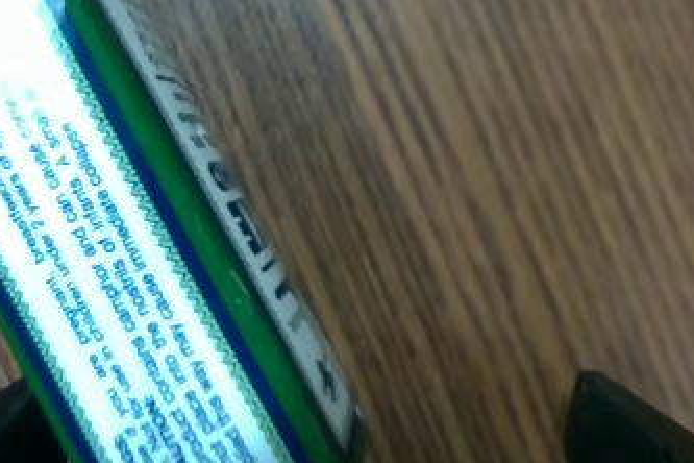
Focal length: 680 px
1. Alignment to the green box at x=34, y=138, two components please: lateral and vertical. Reply in plain English.
The in-plane displacement between the gripper axis and the green box at x=34, y=138 amounts to 3 centimeters left and 5 centimeters up.
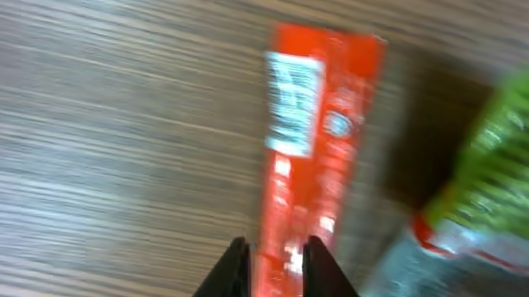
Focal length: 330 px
2. Alignment to the white barcode label at x=293, y=103, two components please: lateral and vertical. Reply in plain English.
The in-plane displacement between the gripper axis and the white barcode label at x=293, y=103 amounts to 1 centimeter right and 4 centimeters up.
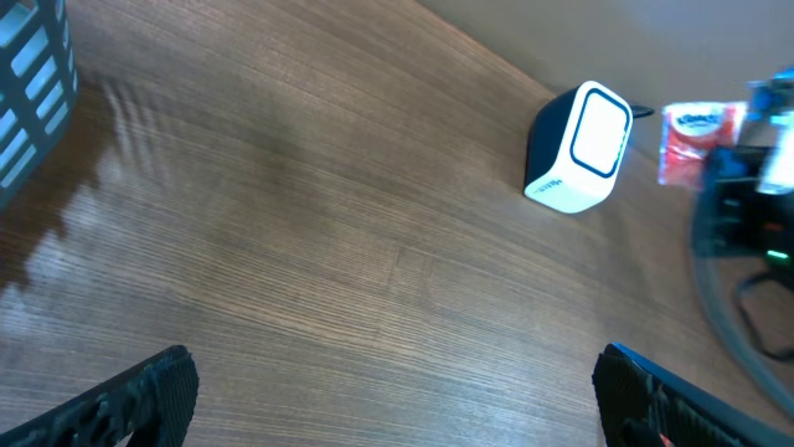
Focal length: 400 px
3. Alignment to the slatted basket at x=31, y=87, two components please: lateral and vertical. Reply in plain English.
The in-plane displacement between the gripper axis and the slatted basket at x=31, y=87 amounts to 18 centimeters left and 5 centimeters up.
